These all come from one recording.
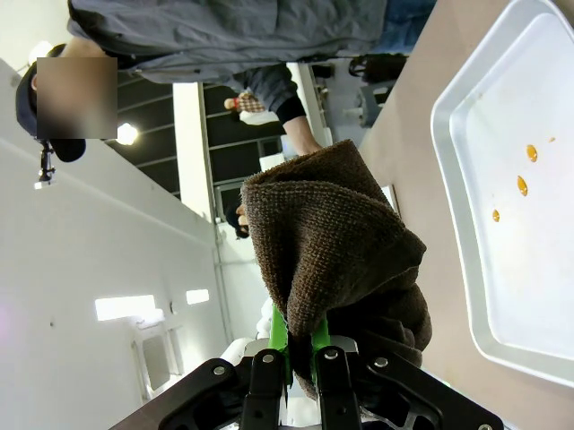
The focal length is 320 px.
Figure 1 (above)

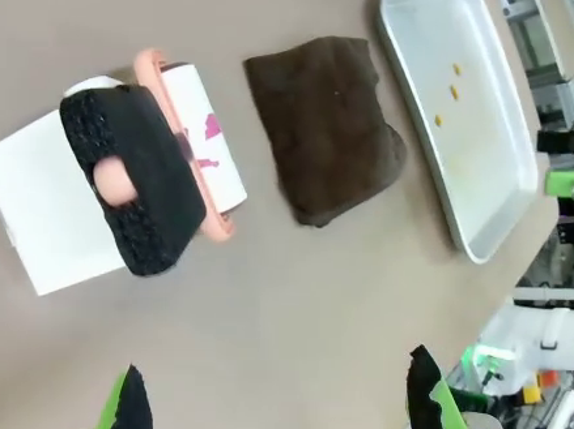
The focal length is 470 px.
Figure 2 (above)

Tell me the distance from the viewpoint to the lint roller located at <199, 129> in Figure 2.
Around 1.0 feet.
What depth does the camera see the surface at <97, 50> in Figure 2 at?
Around 1.1 feet.
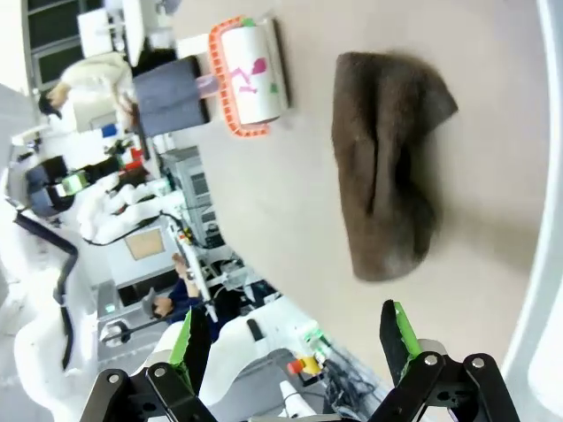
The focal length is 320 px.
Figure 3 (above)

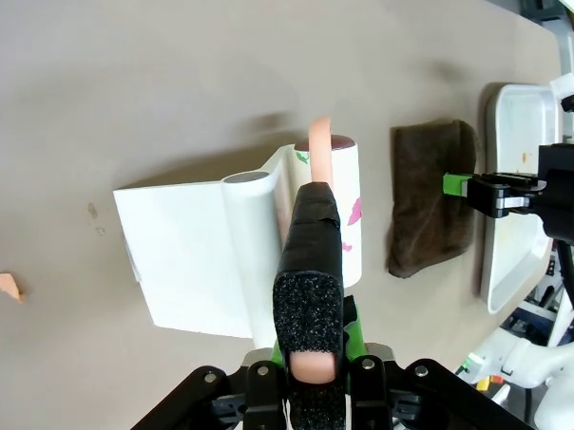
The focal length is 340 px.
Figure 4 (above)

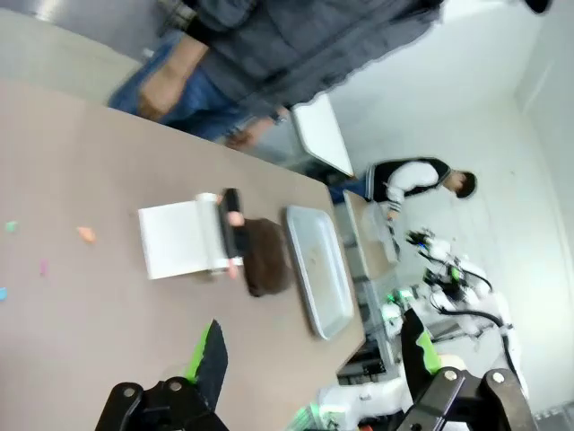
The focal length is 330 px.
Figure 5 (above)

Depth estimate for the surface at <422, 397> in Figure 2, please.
Around 0.4 feet.
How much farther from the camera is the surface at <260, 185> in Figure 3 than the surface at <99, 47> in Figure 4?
1.1 feet.
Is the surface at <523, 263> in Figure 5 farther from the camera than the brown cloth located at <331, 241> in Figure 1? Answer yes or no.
Yes.
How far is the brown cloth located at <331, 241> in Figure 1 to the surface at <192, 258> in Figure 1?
Around 15.5 feet.
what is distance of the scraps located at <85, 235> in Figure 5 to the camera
Around 1.2 feet.
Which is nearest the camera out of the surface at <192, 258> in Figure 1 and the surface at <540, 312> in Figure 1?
The surface at <540, 312> in Figure 1.
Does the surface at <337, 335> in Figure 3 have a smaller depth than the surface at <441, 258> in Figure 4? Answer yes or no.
No.
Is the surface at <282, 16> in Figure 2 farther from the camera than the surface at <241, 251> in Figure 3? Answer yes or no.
No.
